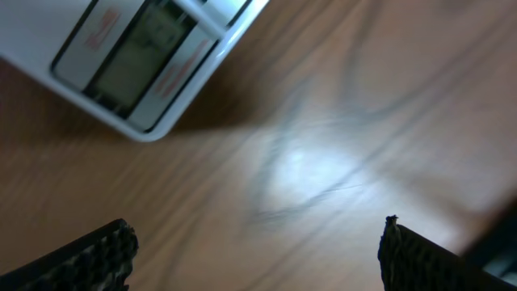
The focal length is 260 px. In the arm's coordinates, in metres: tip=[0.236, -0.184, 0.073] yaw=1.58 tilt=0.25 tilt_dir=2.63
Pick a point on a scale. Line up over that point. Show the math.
Scale: at (126, 55)
Going straight down, the gripper lands at: (242, 165)
Gap right in the image ≈ -0.060 m
Gap up in the image ≈ 0.069 m
Image right, in the arm's axes = (cos(yaw), sin(yaw)) = (cos(1.58), sin(1.58)) = (-0.009, 1.000)
Image up, in the arm's axes = (-sin(yaw), cos(yaw)) = (-1.000, -0.009)
Move = gap right × image right + gap up × image up = -0.060 × (-0.009, 1.000) + 0.069 × (-1.000, -0.009) = (-0.068, -0.061) m
Target = tip + move = (0.236, -0.184) + (-0.068, -0.061) = (0.168, -0.245) m
Distance to move = √((-0.068)² + (-0.061)²) = 0.091 m
Lined up to begin with (within 0.02 m)? 0.091 ≥ 0.02, so no
